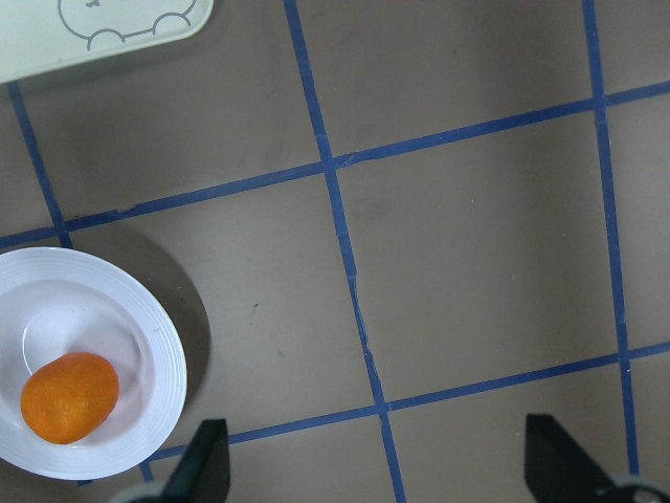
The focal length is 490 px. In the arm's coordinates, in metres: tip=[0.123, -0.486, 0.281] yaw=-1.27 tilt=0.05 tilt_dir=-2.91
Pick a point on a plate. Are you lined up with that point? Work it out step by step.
Plate: pixel (68, 301)
Spot straight below the gripper: (352, 264)
Offset right in the image: about -0.258 m
Offset up in the image: about -0.027 m
Image right, in the arm's axes = (cos(yaw), sin(yaw)) = (cos(-1.27), sin(-1.27)) = (0.296, -0.955)
Image up, in the arm's axes = (-sin(yaw), cos(yaw)) = (0.955, 0.296)
Move = offset right * image right + offset up * image up = -0.258 * (0.296, -0.955) + (-0.027) * (0.955, 0.296) = (-0.102, 0.238) m
New position = tip + move = (0.123, -0.486) + (-0.102, 0.238) = (0.021, -0.248) m
Distance to move = sqrt((-0.102)^2 + 0.238^2) = 0.259 m
Lined up (within 0.02 m)? 0.259 >= 0.02, so no
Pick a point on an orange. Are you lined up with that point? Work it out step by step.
Orange: pixel (70, 395)
Spot straight below the gripper: (352, 264)
Offset right in the image: about -0.233 m
Offset up in the image: about -0.092 m
Image right, in the arm's axes = (cos(yaw), sin(yaw)) = (cos(-1.27), sin(-1.27)) = (0.296, -0.955)
Image up, in the arm's axes = (-sin(yaw), cos(yaw)) = (0.955, 0.296)
Move = offset right * image right + offset up * image up = -0.233 * (0.296, -0.955) + (-0.092) * (0.955, 0.296) = (-0.157, 0.195) m
New position = tip + move = (0.123, -0.486) + (-0.157, 0.195) = (-0.034, -0.291) m
Distance to move = sqrt((-0.157)^2 + 0.195^2) = 0.250 m
Lined up (within 0.02 m)? 0.250 >= 0.02, so no
